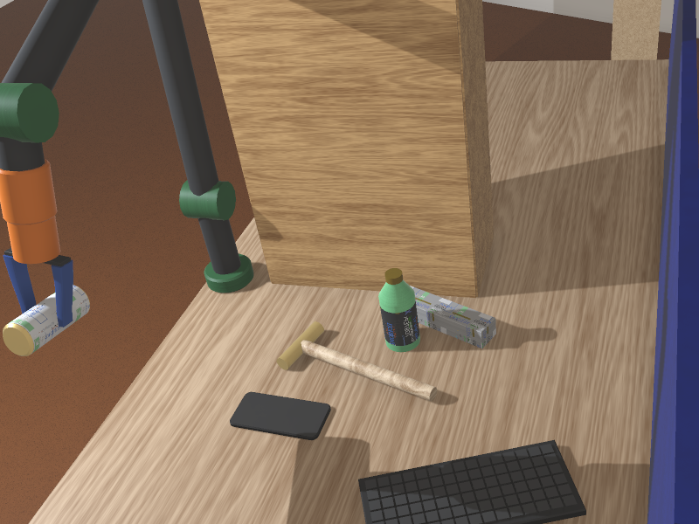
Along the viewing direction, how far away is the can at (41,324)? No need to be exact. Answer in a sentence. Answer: The camera is 1.1 meters from the can at (41,324).
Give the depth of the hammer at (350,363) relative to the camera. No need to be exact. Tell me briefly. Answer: Roughly 1.4 meters.
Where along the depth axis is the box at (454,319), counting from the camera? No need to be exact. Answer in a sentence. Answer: Its depth is about 1.4 meters.
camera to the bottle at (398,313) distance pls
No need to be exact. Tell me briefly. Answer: Somewhere near 1.4 meters.
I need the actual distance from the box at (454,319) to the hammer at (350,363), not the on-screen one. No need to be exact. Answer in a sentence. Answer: That's roughly 0.2 meters.
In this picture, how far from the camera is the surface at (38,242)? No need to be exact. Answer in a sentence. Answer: The surface at (38,242) sits about 1.1 meters away.
